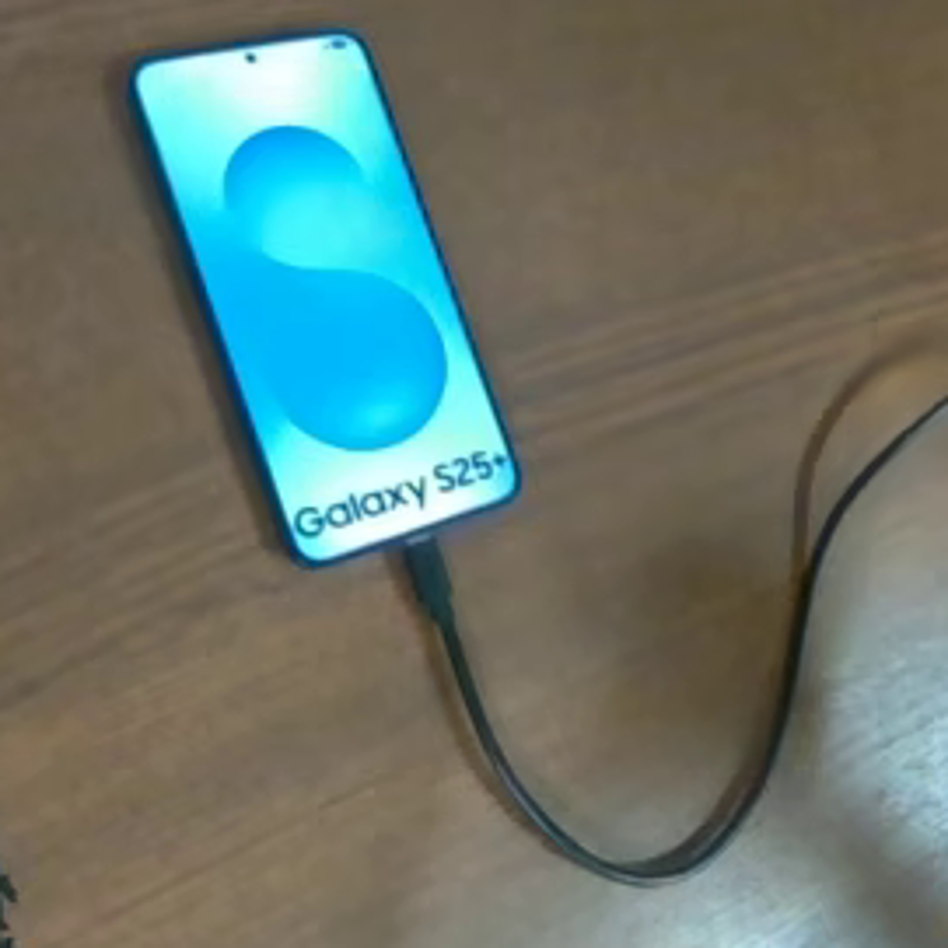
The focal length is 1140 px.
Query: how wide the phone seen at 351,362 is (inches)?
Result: Roughly 2.9 in.
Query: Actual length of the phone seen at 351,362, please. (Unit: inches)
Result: Maybe 6.3 in.
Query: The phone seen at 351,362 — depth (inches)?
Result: 13.5 in.
